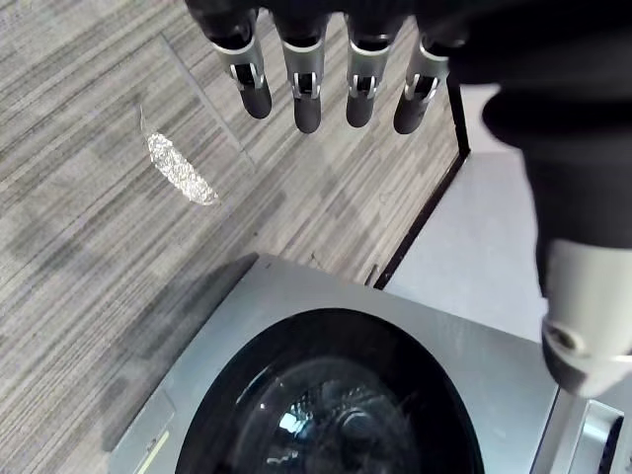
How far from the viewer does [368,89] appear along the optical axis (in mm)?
145

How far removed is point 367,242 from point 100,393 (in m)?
0.841

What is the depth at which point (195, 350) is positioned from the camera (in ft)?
2.140

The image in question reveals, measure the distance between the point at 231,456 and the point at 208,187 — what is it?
1.639ft

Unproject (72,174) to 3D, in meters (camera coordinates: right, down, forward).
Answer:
(-0.414, -0.116, 0.492)

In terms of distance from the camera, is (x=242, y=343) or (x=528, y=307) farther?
(x=528, y=307)

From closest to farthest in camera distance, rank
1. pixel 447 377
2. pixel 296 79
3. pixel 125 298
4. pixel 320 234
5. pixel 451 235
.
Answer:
pixel 296 79 → pixel 447 377 → pixel 125 298 → pixel 320 234 → pixel 451 235

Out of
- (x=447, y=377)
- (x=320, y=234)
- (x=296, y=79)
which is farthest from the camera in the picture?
(x=320, y=234)

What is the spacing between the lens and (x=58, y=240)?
49.2 cm

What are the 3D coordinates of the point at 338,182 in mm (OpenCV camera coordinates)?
(43, -197, 936)

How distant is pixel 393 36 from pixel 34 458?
799mm

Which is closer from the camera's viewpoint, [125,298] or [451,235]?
[125,298]

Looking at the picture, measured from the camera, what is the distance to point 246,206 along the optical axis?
72.1 cm

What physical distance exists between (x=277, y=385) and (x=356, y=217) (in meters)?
0.658

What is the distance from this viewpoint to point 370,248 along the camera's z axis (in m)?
1.112

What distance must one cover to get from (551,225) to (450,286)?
1.114m

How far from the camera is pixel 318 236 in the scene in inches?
35.79

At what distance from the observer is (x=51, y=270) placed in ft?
1.609

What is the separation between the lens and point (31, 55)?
1.428 ft

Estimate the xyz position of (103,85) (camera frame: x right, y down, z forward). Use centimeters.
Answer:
(-37.0, -26.7, 50.1)

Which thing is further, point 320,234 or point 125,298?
point 320,234

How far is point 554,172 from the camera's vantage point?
0.201 feet

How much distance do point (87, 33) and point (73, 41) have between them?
27mm
